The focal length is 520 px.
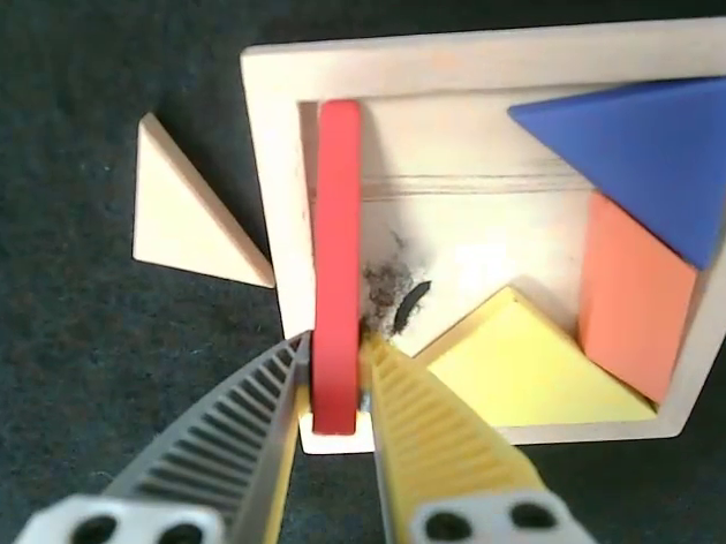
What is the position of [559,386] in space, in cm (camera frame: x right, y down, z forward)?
(5.6, 3.2, 15.1)

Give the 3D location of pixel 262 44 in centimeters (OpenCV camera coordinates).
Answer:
(-2.0, -4.5, 10.4)

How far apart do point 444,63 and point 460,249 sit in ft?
0.145

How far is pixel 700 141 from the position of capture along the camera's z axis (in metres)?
0.111

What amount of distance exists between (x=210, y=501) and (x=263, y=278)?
0.204ft

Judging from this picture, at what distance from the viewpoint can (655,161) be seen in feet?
0.375

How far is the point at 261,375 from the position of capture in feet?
0.348

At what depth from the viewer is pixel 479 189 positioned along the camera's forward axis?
4.76 inches

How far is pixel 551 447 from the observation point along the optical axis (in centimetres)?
17.5

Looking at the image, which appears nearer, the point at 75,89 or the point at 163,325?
the point at 75,89

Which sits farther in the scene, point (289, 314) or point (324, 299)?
point (289, 314)

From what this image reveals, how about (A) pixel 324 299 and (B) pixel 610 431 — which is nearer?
(A) pixel 324 299

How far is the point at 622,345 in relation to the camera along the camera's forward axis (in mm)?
144

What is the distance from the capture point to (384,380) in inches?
4.22

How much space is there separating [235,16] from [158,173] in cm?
3.5

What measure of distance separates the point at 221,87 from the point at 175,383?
8.9 centimetres

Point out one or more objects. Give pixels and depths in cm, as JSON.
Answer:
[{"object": "wooden tray", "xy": [272, 171], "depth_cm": 11.5}]

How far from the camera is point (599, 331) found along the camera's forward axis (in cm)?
14.1
